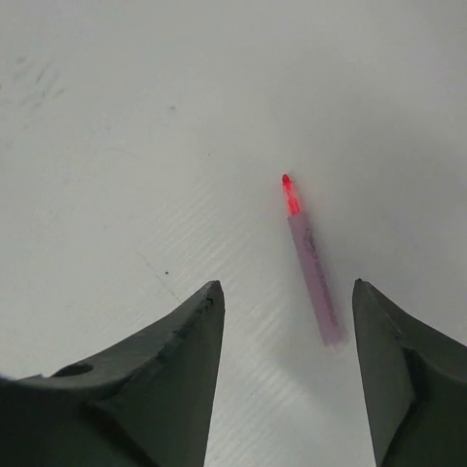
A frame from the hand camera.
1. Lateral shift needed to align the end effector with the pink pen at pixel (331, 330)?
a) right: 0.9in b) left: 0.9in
a
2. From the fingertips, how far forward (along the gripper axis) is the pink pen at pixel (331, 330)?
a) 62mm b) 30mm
b
